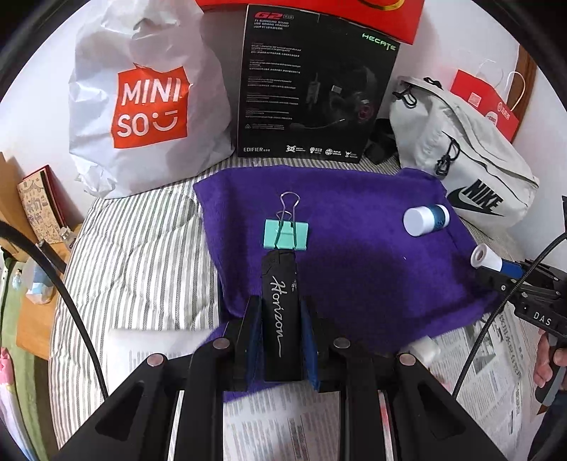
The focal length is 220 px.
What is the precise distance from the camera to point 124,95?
5.32 inches

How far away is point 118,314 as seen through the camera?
15.4 cm

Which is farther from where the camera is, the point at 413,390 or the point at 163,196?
the point at 163,196

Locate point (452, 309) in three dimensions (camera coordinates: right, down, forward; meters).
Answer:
(0.201, 0.074, 0.188)

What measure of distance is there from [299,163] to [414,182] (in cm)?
18.4

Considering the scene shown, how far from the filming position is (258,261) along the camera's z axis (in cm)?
20.1

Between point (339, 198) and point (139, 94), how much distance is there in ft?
0.85

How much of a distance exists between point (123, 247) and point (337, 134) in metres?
0.33

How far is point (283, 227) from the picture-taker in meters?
0.21

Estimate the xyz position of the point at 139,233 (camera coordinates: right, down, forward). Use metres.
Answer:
(-0.161, -0.014, 0.210)

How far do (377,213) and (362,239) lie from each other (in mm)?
58

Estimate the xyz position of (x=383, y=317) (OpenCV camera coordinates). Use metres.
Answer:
(0.097, 0.066, 0.180)

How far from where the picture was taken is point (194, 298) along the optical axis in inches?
7.03

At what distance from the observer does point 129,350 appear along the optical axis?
0.442ft

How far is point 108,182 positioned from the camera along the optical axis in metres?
0.21

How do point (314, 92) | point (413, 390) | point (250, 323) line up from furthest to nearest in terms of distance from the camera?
1. point (314, 92)
2. point (250, 323)
3. point (413, 390)

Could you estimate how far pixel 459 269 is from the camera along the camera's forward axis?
0.739 feet

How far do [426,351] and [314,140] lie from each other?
0.31 metres

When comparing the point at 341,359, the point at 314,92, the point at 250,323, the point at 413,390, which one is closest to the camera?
the point at 413,390

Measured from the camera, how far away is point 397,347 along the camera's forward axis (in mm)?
162

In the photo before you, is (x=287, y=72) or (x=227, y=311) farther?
(x=287, y=72)

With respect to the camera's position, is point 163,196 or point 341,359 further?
point 163,196

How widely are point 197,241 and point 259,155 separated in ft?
0.57
